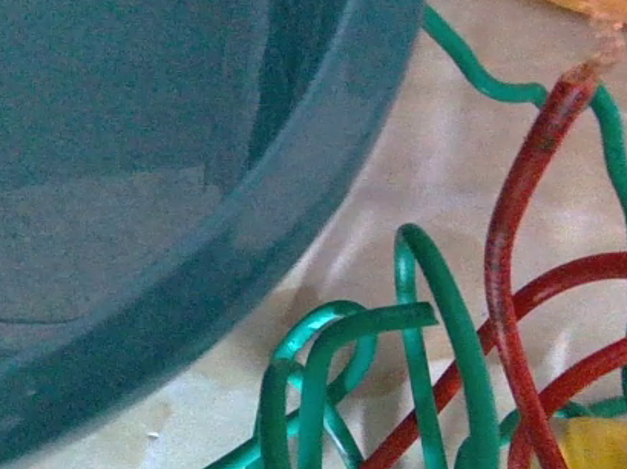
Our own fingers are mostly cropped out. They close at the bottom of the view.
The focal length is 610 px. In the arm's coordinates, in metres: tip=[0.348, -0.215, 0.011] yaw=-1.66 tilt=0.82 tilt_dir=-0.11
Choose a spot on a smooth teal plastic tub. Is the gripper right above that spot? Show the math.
Smooth teal plastic tub: at (88, 85)
Where the gripper would land: (258, 447)
Gap right in the picture ≈ -0.033 m
Gap up in the picture ≈ 0.065 m
Picture right, in the arm's axes = (cos(yaw), sin(yaw)) = (cos(-1.66), sin(-1.66)) = (-0.089, -0.996)
Picture up, in the arm's axes = (-sin(yaw), cos(yaw)) = (0.996, -0.089)
Move = gap right × picture right + gap up × picture up = -0.033 × (-0.089, -0.996) + 0.065 × (0.996, -0.089) = (0.068, 0.027) m
Goal = tip + move = (0.348, -0.215) + (0.068, 0.027) = (0.416, -0.188) m
Length of the move = √(0.068² + 0.027²) = 0.073 m
Lined up (within 0.02 m)? 0.073 ≥ 0.02, so no
